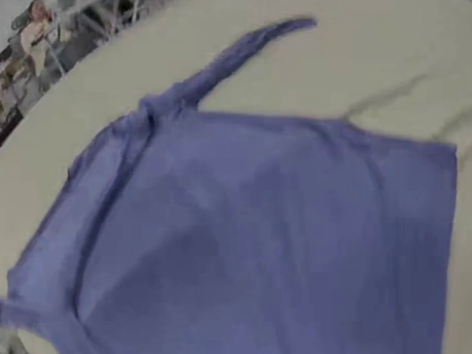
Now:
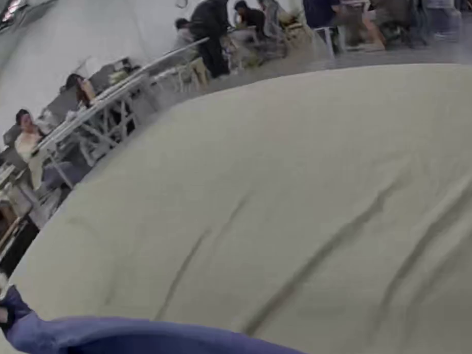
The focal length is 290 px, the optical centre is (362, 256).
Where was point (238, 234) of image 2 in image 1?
[252, 93]
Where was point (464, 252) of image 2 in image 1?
out of view
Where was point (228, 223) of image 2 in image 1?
[242, 84]
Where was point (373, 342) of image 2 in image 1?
[390, 201]
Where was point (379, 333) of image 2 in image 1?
[398, 193]
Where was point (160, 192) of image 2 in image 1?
[168, 61]
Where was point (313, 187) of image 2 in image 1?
[338, 64]
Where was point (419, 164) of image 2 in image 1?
[449, 68]
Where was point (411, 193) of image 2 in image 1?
[439, 88]
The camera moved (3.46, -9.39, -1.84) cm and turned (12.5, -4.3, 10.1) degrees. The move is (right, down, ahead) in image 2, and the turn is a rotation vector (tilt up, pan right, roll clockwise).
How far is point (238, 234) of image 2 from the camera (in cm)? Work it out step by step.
In image 1: (252, 93)
Lens distortion: too large to triangulate
Estimated depth ≈ 45.6 cm
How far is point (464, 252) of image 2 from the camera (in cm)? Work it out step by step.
In image 1: out of view, so can't triangulate
Estimated depth ≈ 37.6 cm
